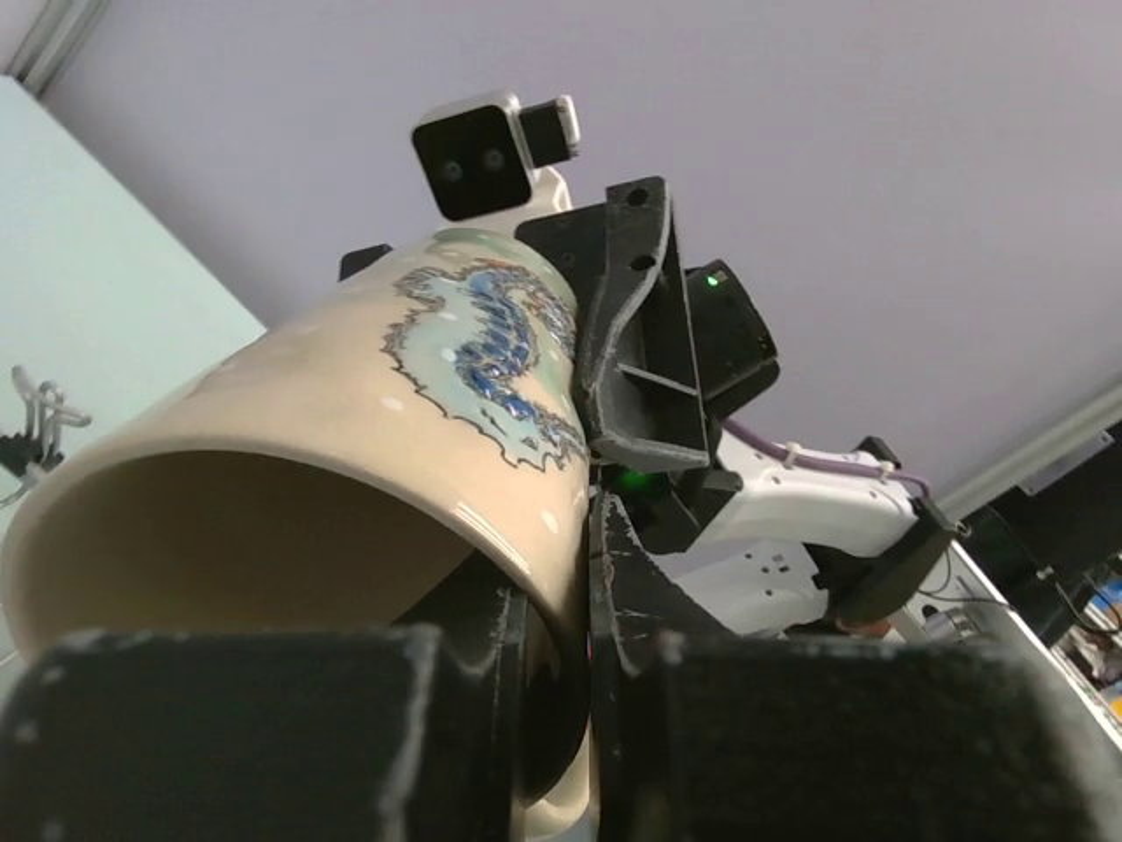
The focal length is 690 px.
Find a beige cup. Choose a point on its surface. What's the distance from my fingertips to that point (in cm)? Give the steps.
Where the fingertips would meet: pixel (558, 508), depth: about 14.9 cm
Beige cup: pixel (391, 434), depth: about 9.1 cm
Forward = object depth - fingertip depth = 9.1 - 14.9 = -5.8 cm
Right of the fingertips: about -2.1 cm
Down from the fingertips: about -1.7 cm
Straight-line distance = sqrt(forward^2 + right^2 + down^2) = sqrt((-5.8)^2 + (-2.1)^2 + (-1.7)^2) = 6.4 cm
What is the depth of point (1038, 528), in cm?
84.2
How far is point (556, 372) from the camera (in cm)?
14.7
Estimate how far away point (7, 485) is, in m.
0.425
